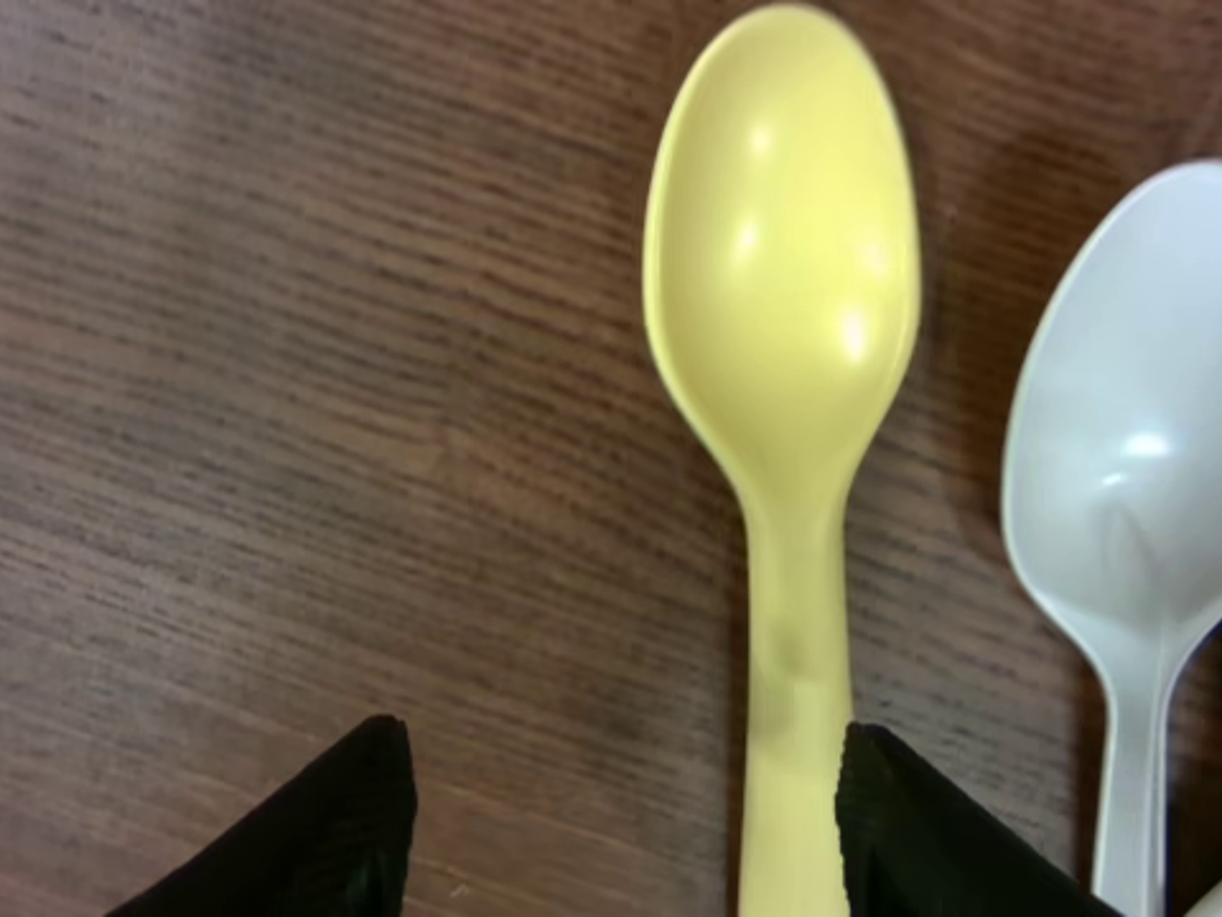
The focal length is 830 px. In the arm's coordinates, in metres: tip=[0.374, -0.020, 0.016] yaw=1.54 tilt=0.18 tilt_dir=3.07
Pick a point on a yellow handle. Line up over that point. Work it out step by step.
Yellow handle: pixel (787, 699)
Spot straight below the gripper: (622, 646)
Error right in the picture ≈ 0.024 m
Error up in the picture ≈ -0.004 m
Picture right, in the arm's axes = (cos(yaw), sin(yaw)) = (cos(1.54), sin(1.54)) = (0.031, 1.000)
Picture up, in the arm's axes = (-sin(yaw), cos(yaw)) = (-1.000, 0.031)
Move = error right · picture right + error up · picture up = 0.024 · (0.031, 1.000) + (-0.004) · (-1.000, 0.031) = (0.005, 0.024) m
Goal = tip + move = (0.374, -0.020) + (0.005, 0.024) = (0.379, 0.004) m
Distance to move = √(0.005² + 0.024²) = 0.025 m
Already lined up (within 0.02 m)? 0.025 ≥ 0.02, so no
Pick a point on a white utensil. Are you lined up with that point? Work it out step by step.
White utensil: pixel (1172, 393)
Spot straight below the gripper: (622, 646)
Error right in the picture ≈ 0.066 m
Error up in the picture ≈ 0.041 m
Picture right, in the arm's axes = (cos(yaw), sin(yaw)) = (cos(1.54), sin(1.54)) = (0.031, 1.000)
Picture up, in the arm's axes = (-sin(yaw), cos(yaw)) = (-1.000, 0.031)
Move = error right · picture right + error up · picture up = 0.066 · (0.031, 1.000) + 0.041 · (-1.000, 0.031) = (-0.039, 0.067) m
Goal = tip + move = (0.374, -0.020) + (-0.039, 0.067) = (0.335, 0.047) m
Distance to move = √((-0.039)² + 0.067²) = 0.078 m
Lined up (within 0.02 m)? 0.078 ≥ 0.02, so no
